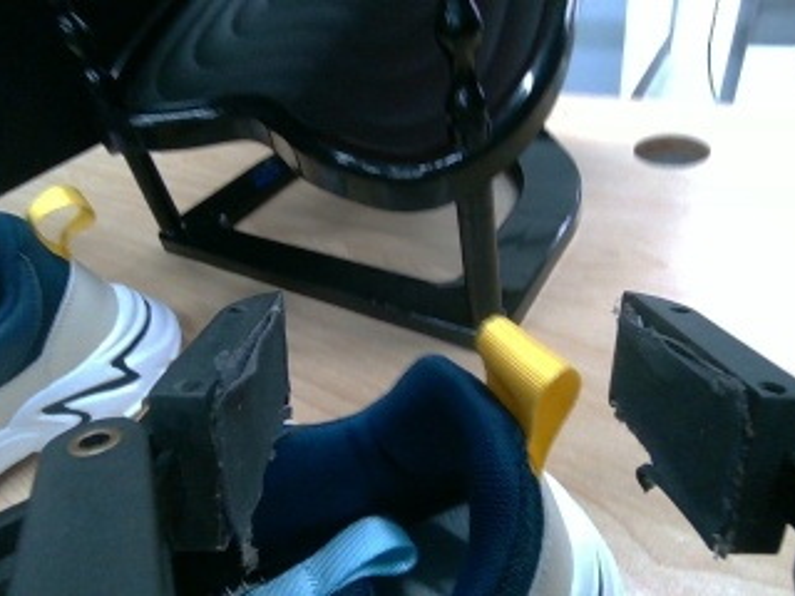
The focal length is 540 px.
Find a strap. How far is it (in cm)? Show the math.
Position in the image: (530, 378)
Edge pixels: (498, 316), (558, 427)
Apparent size = sqrt((558 - 498)^2 + (427 - 316)^2) = 126 px
True size ≈ 2.7 cm
Distance = focal length * true size / apparent size = 540 * 2.7 / 126 = 11.6 cm
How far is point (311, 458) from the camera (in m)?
0.148
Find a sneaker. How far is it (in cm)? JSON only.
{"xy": [31, 348], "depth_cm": 23.1}
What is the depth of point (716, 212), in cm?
32.1
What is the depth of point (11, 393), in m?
0.232
